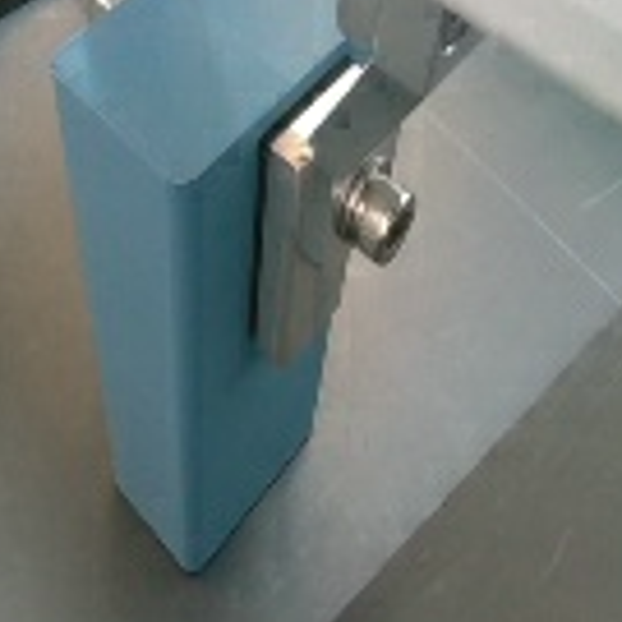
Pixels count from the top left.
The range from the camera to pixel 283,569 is 0.184 m.
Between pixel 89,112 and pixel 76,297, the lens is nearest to pixel 89,112.
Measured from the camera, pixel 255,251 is 0.130 m away.
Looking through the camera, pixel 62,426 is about 0.191 m away.
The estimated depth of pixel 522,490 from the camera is 0.179 m.
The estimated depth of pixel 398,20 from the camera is 0.105 m.
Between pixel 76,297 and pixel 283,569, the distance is 0.088 m.
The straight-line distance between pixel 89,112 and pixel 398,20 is 0.046 m.
